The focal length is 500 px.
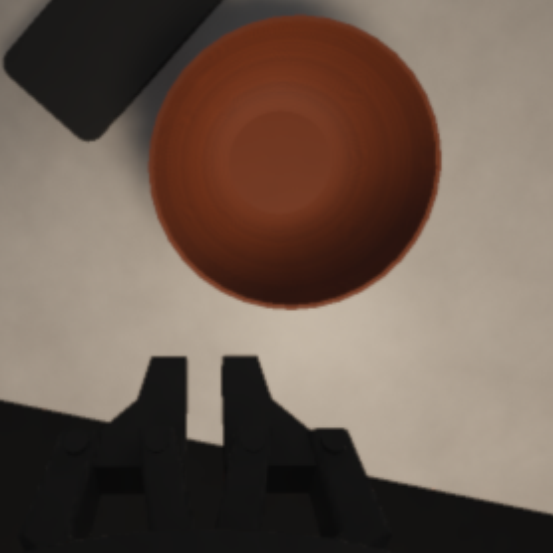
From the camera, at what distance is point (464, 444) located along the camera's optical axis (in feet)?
1.363

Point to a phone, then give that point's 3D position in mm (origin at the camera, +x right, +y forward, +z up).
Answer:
(128, 8), at (-91, 274, 166)

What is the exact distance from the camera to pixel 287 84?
11.98 inches

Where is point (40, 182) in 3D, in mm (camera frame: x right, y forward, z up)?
(-156, 303, 63)

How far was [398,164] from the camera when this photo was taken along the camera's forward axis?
31.3cm

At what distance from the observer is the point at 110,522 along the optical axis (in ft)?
2.232

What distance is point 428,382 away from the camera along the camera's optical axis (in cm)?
39.5

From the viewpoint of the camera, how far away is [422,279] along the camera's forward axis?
0.371m

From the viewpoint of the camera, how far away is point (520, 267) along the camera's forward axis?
38.1 centimetres

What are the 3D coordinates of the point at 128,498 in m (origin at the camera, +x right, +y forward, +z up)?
(-0.214, 0.729, -0.302)

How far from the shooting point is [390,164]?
0.317m

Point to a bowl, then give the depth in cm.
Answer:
[295, 162], 32.6 cm
